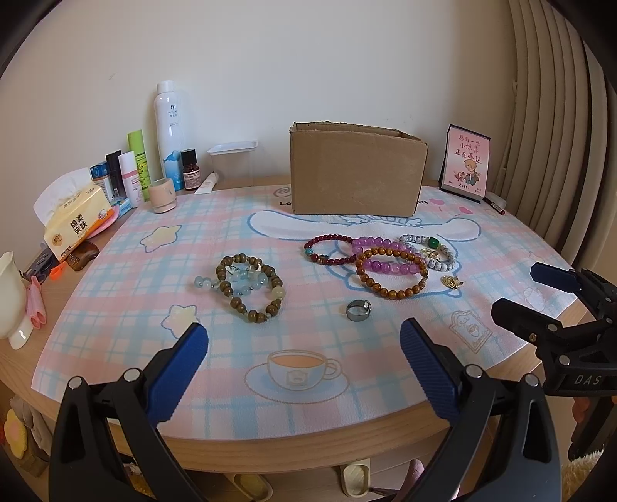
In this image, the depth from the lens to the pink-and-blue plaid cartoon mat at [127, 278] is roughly 21 cm.
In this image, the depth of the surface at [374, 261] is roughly 24 cm.
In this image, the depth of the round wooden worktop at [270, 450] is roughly 10 cm.
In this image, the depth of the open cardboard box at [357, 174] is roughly 28 cm.
